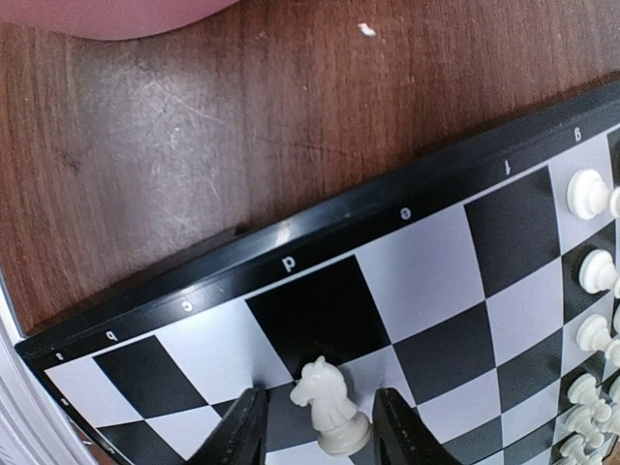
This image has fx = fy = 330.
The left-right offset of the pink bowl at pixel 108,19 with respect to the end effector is 0.064 m to the left.
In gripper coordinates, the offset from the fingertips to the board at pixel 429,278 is 0.030 m to the right, 0.041 m up and 0.010 m forward.
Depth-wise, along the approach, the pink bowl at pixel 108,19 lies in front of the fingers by 0.029 m.
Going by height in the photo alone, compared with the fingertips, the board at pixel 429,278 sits higher.
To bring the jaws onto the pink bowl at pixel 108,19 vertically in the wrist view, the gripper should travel 0.116 m up.
